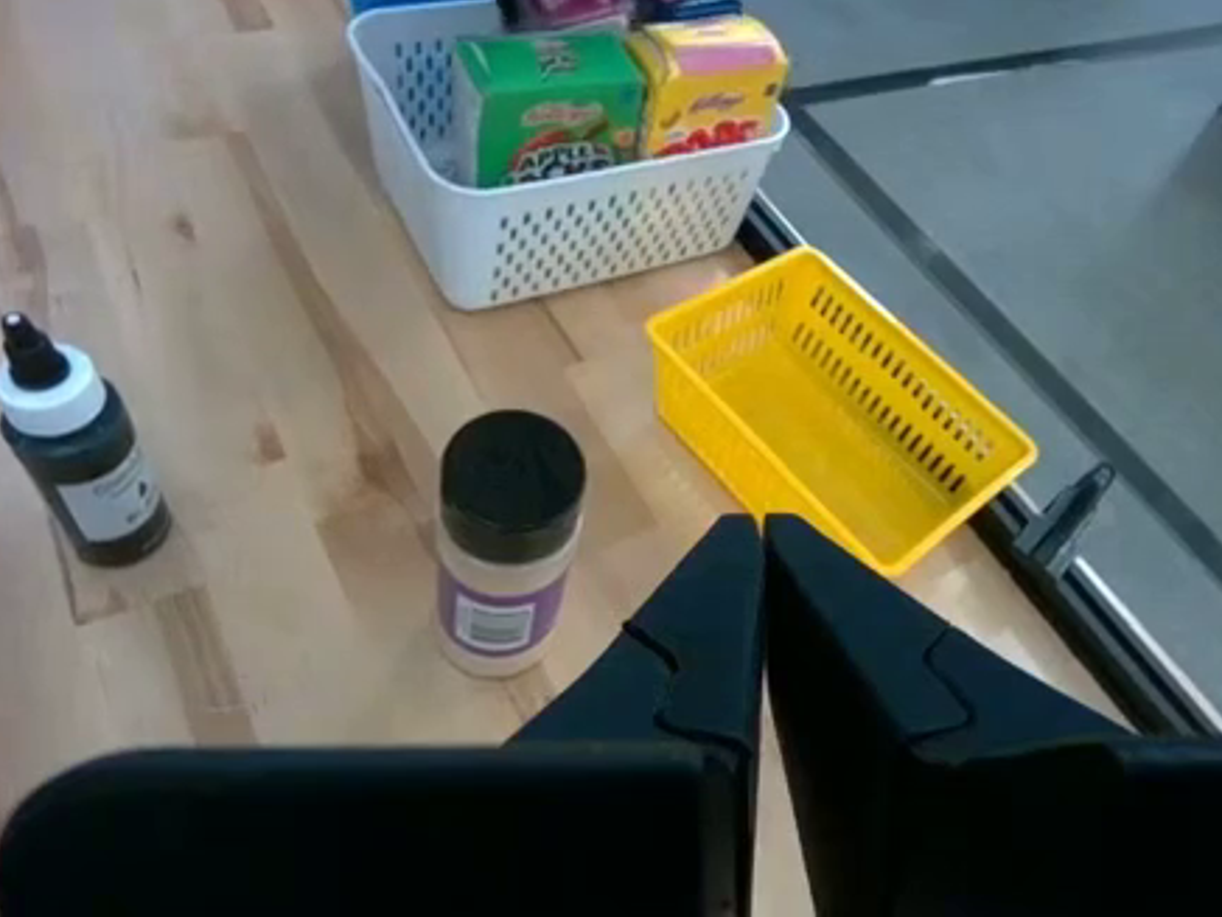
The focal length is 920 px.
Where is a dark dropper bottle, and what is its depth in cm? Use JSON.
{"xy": [65, 422], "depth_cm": 28.1}
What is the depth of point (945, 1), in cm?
263.1
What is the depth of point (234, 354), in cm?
41.3
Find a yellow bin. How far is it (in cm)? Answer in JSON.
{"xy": [850, 438], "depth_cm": 45.4}
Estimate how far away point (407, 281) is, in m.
0.462
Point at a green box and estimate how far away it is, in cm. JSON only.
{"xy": [550, 85], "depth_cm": 37.6}
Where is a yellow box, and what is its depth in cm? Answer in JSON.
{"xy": [713, 63], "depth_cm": 41.0}
